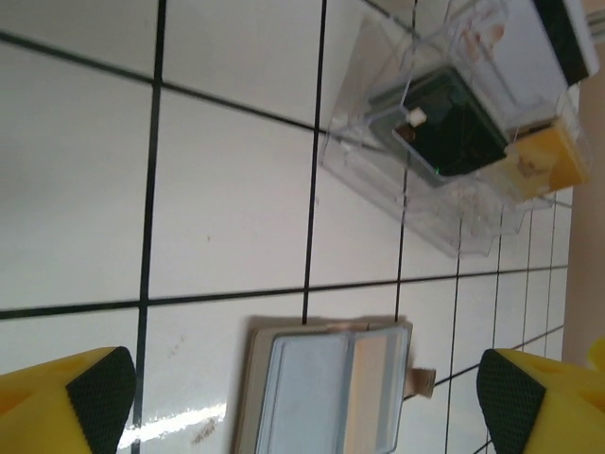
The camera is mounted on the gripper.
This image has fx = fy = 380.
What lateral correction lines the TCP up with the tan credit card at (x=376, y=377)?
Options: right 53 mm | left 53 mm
right 53 mm
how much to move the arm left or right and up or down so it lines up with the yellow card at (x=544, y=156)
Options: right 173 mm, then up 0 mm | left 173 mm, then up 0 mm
right 173 mm, then up 0 mm
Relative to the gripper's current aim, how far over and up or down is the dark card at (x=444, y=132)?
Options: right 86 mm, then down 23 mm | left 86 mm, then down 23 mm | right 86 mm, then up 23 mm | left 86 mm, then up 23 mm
right 86 mm, then up 23 mm
